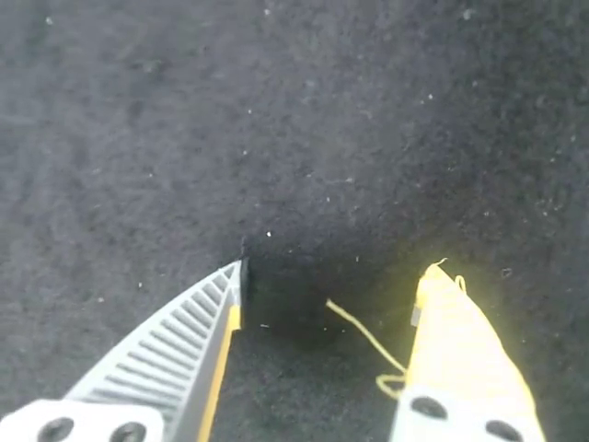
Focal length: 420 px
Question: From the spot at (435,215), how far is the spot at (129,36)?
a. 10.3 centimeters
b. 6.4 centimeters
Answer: a

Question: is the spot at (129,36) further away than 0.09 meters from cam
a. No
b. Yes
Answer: b

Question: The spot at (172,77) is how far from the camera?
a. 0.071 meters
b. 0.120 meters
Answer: b

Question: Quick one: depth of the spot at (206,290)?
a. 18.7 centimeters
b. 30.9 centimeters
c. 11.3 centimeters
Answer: c

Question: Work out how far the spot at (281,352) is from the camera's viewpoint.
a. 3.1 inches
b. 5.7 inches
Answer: b

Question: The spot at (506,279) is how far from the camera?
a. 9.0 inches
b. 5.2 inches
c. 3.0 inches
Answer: b

